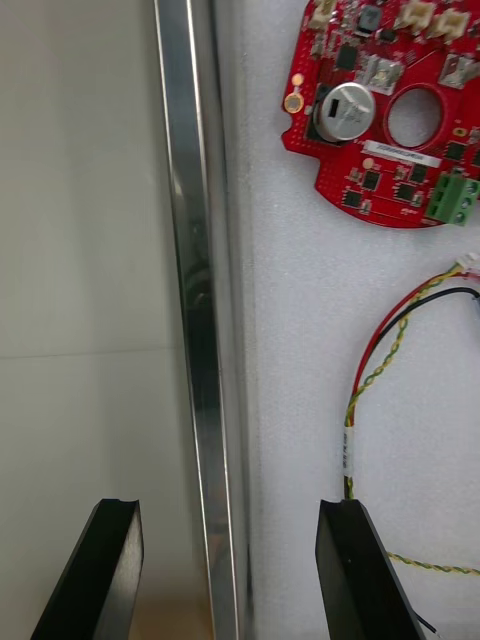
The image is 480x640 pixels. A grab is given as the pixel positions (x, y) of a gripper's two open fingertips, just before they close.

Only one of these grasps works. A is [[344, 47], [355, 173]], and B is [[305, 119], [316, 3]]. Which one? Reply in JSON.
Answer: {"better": "A", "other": "finger_hits_object"}

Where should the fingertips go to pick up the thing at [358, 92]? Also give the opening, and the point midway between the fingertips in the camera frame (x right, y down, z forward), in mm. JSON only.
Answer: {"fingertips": [[329, 50], [350, 174]], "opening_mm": 38, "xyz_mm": [36, -67, 128]}

